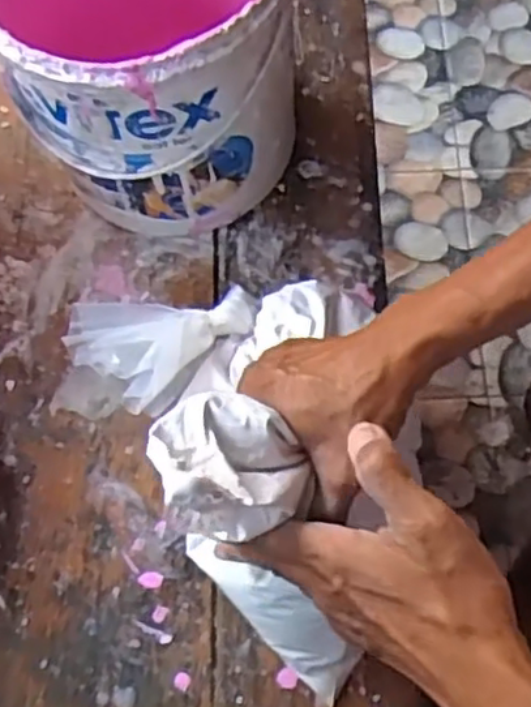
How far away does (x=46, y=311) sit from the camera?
1.915 feet

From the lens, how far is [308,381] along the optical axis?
0.396m

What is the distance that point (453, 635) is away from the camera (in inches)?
13.28

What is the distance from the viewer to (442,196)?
4.666ft

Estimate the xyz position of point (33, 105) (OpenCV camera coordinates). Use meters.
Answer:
(-0.139, -0.149, 0.489)

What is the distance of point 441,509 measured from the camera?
1.130 feet

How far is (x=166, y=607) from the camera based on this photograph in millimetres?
523

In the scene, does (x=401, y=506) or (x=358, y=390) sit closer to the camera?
(x=401, y=506)

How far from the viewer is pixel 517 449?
4.257 feet

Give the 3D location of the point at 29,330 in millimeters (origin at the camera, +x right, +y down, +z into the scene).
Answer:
(-165, -16, 579)

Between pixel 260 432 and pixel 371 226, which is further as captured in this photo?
pixel 371 226

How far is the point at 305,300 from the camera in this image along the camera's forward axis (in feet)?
1.609

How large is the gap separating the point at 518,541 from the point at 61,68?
40.61 inches

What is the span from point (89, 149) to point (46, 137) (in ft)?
0.108

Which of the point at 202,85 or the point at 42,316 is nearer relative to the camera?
the point at 202,85

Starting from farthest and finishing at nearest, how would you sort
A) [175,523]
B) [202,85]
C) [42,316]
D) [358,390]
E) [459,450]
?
[459,450] → [42,316] → [202,85] → [358,390] → [175,523]

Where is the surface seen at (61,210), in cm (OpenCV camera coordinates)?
(-15.0, -10.6, 60.7)

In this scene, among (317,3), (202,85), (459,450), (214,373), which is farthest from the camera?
(459,450)

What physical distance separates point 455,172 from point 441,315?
1128 mm

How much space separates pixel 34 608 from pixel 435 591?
289mm

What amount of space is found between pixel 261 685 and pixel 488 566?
219 mm

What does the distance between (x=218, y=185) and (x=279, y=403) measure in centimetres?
20.3

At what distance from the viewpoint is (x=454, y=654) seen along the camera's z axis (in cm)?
33.7
